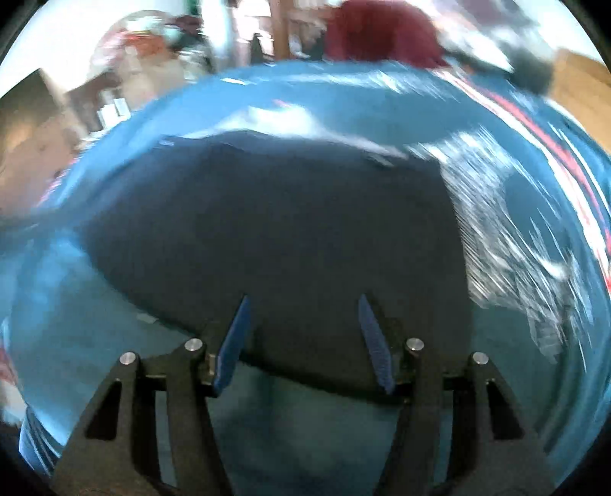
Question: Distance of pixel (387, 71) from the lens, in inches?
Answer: 26.0

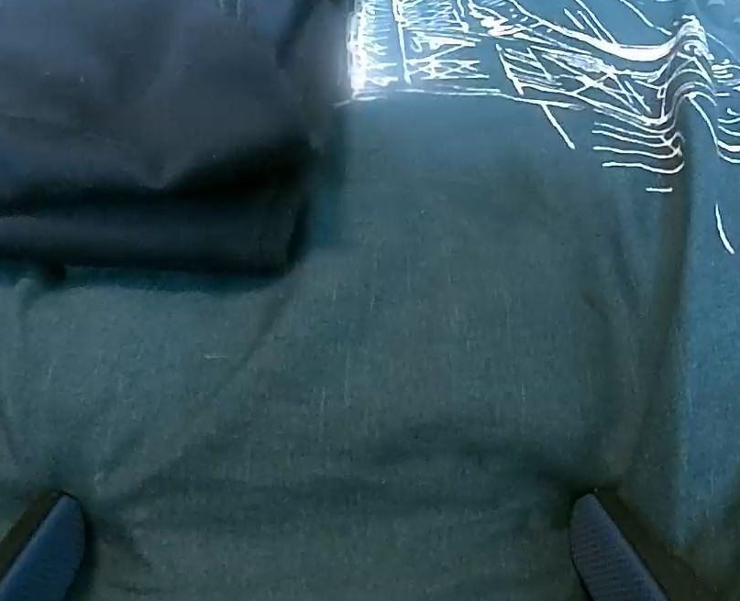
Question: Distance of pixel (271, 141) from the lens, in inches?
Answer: 4.7

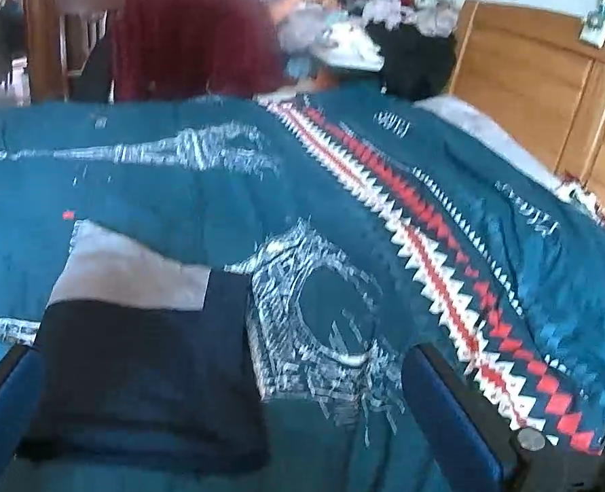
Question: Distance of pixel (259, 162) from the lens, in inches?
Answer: 33.7

